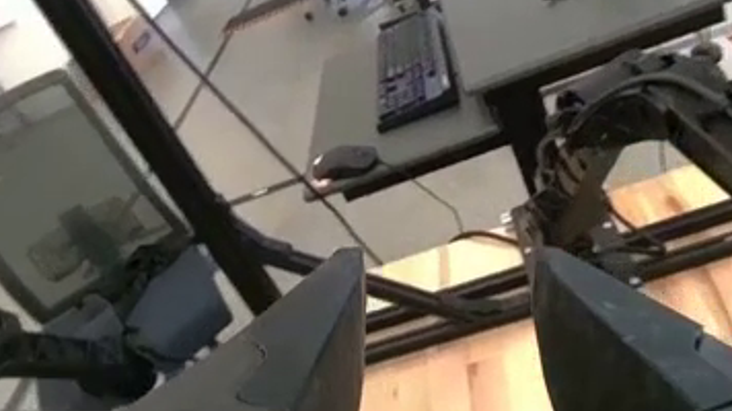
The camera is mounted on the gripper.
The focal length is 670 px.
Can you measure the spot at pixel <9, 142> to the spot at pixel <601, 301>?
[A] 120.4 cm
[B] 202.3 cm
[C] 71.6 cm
[B]

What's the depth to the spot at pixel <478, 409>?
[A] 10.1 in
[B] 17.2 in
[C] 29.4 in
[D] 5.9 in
[C]

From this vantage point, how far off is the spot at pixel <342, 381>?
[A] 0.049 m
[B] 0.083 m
[B]

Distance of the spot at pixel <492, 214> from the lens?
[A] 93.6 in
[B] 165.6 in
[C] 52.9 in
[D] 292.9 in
[A]

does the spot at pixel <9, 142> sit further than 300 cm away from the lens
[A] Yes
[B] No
[B]

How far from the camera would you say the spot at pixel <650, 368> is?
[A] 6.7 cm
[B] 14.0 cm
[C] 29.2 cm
[A]

